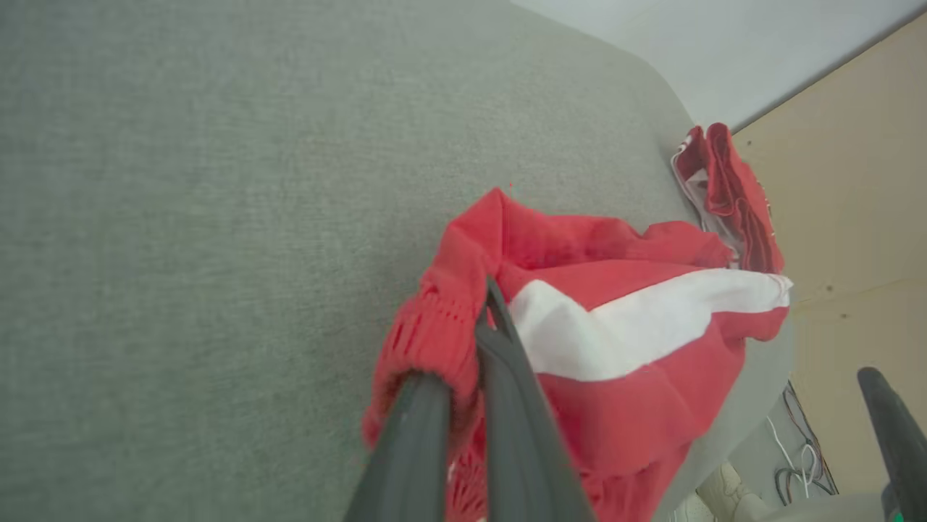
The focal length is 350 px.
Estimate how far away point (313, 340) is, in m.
0.135
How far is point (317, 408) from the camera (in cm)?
13.0
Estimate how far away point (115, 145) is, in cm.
11.8
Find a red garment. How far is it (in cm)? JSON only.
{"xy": [722, 189], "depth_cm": 32.1}
